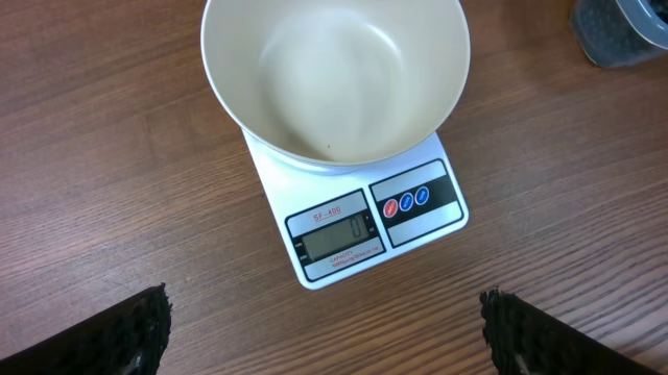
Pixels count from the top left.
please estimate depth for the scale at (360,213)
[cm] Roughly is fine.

27

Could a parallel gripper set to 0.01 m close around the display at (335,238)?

No

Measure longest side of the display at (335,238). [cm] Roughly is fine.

5

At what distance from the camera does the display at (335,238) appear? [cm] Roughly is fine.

27

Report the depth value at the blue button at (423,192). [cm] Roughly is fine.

28

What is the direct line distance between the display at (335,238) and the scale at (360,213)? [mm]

28

